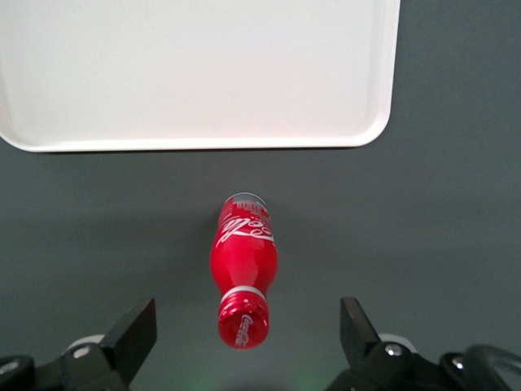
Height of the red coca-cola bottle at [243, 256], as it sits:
7.0 in
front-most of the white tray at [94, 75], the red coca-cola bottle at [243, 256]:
The red coca-cola bottle
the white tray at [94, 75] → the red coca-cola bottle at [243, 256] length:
8.9 in
